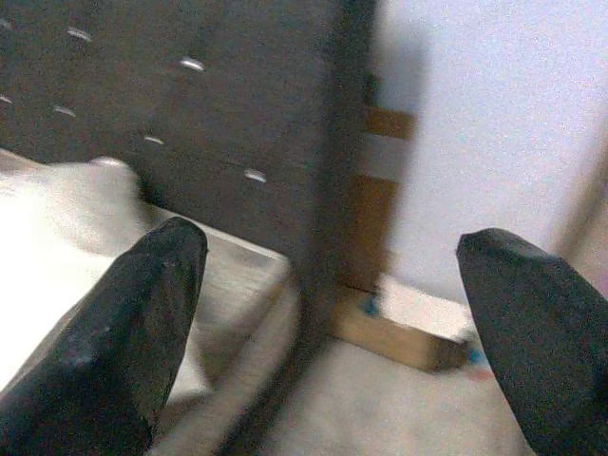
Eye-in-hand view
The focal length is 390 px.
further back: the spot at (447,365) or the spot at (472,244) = spot at (447,365)
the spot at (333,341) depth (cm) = 98.3
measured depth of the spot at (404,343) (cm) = 95.0
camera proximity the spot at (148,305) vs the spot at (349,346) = spot at (148,305)
